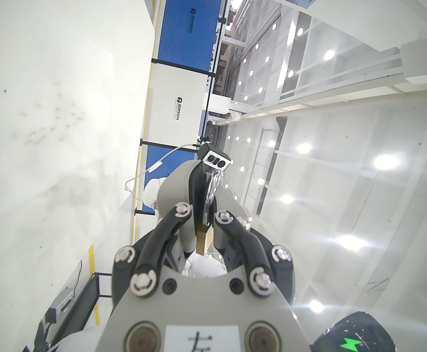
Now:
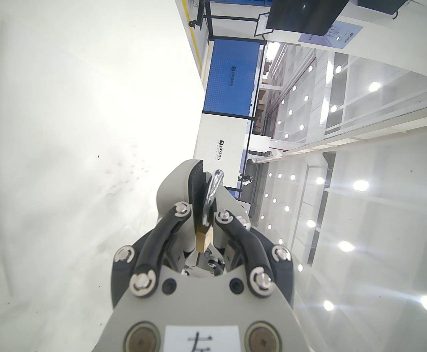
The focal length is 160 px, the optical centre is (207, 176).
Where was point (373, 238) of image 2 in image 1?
[308, 192]
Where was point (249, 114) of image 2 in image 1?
[210, 70]
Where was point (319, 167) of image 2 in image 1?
[272, 131]
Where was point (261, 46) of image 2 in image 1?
out of view
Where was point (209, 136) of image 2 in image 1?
[166, 91]
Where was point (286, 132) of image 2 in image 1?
[246, 94]
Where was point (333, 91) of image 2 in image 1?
[293, 54]
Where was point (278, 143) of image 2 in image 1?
[237, 105]
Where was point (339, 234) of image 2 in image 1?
[282, 189]
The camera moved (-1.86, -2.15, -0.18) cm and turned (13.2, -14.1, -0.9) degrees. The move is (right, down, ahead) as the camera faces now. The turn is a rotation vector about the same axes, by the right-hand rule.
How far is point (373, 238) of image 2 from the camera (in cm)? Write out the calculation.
Match in image 1: (308, 192)
Lens distortion: too large to triangulate
Depth by eye ≈ 312.6 cm
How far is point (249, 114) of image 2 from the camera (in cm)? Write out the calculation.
Match in image 1: (210, 70)
Lens distortion: small
Corrected for the turn = (210, 70) rotated by (-13.2, 14.1, 0.9) degrees = (249, 115)
Parallax in y = 115 − 114 = 1 px, too small to triangulate
Depth by eye ≈ 300.2 cm
